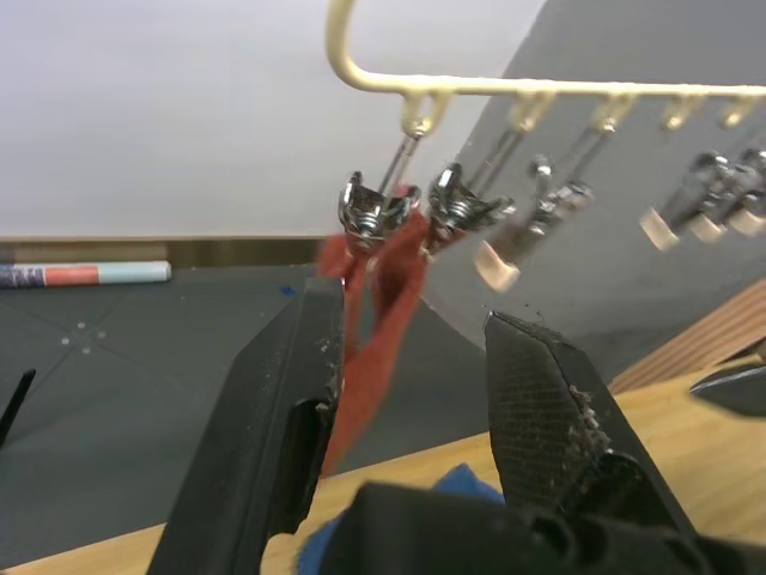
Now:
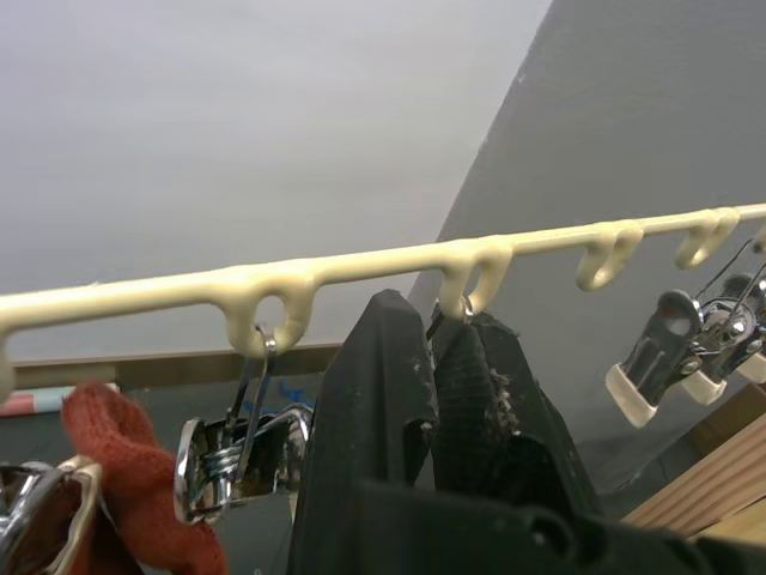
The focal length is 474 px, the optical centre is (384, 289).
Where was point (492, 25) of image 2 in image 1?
out of view
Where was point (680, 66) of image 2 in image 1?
out of view
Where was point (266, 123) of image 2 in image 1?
out of view
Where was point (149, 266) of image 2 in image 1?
[208, 125]
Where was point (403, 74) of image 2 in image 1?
out of view
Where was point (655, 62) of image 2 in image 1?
out of view
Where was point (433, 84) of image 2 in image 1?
out of view
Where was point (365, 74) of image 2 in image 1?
out of view
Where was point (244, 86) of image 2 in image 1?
out of view
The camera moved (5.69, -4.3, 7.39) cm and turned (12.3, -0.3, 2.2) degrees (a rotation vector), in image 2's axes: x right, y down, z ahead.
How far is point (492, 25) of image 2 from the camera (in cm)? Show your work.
Same point in image 1: out of view, so can't triangulate
Depth ~ 54.0 cm
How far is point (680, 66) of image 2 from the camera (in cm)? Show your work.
Same point in image 1: out of view, so can't triangulate
Depth ~ 44.9 cm
